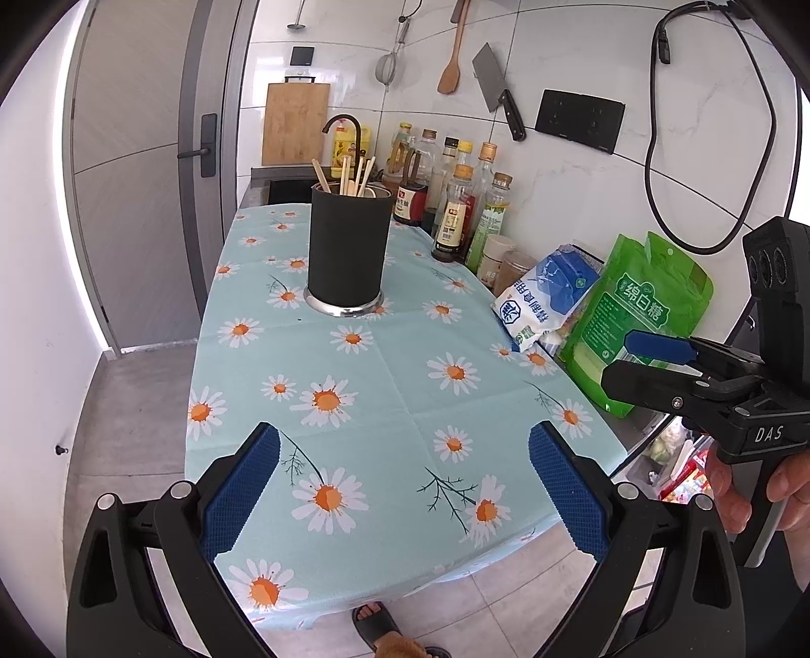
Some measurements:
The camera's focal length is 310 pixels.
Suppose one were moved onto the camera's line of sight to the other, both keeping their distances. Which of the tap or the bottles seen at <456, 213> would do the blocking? The bottles
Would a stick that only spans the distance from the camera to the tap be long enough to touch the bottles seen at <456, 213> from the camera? Yes
